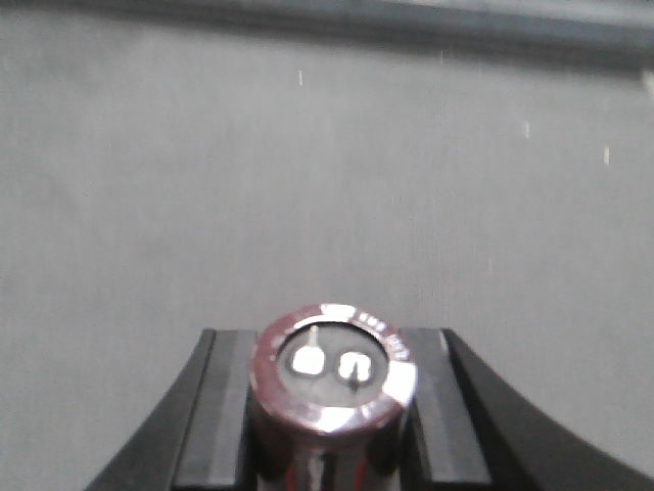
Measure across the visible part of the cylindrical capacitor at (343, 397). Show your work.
True size: about 2.7 cm
Endpoints: (253, 397), (412, 397)
Size in pixels = 412 - 253 = 159 px
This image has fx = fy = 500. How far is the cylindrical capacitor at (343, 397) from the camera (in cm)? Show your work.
Distance from the camera = focal length * true size / size in pixels = 500 * 2.7 / 159 = 8.5 cm
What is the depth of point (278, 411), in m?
0.083
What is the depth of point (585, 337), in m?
0.448
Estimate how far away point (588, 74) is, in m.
0.769
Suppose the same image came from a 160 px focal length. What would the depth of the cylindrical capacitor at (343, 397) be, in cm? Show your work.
Distance from the camera = focal length * true size / size in pixels = 160 * 2.7 / 159 = 2.7 cm
